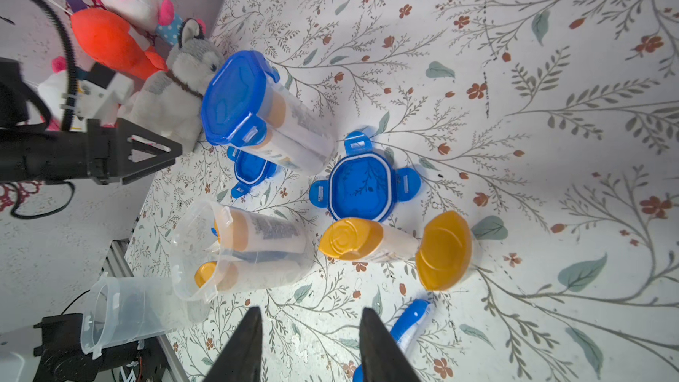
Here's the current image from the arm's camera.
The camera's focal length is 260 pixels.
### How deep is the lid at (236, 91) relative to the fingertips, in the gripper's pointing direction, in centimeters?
17.7 centimeters

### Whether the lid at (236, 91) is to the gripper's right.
no

